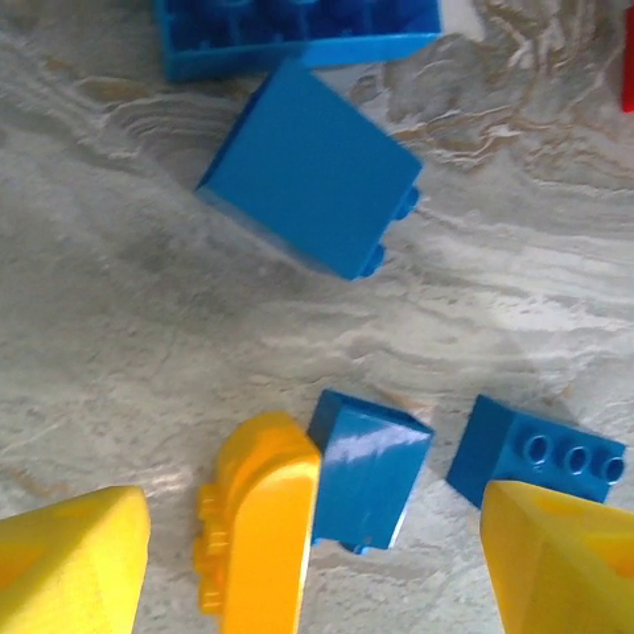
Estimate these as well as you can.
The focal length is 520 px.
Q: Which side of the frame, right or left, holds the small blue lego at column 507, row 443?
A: right
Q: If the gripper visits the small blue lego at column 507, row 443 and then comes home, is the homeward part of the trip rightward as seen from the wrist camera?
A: no
